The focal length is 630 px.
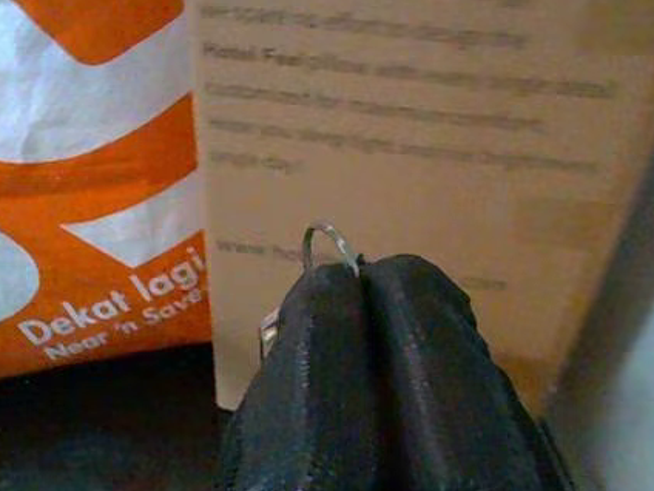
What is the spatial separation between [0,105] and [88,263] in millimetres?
84

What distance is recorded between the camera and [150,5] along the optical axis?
9.21 inches

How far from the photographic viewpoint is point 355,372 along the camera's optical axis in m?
0.067

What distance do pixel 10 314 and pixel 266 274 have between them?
0.431 ft

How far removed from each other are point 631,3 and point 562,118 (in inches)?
1.56

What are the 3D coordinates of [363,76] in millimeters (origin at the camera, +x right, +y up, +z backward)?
(12, 57, -208)

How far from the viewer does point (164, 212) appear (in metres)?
0.287

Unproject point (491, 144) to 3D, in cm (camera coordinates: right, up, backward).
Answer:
(5.7, 3.5, -21.7)

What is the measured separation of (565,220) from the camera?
0.232m

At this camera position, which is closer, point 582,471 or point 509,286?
point 509,286

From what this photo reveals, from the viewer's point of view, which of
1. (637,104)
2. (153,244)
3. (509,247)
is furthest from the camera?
(153,244)

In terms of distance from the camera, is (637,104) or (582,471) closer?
(637,104)

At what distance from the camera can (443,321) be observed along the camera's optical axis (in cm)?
7.4

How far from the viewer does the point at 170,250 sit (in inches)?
11.81

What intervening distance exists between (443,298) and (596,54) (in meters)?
0.147

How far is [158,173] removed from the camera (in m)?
0.274

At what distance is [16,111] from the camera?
23.8cm
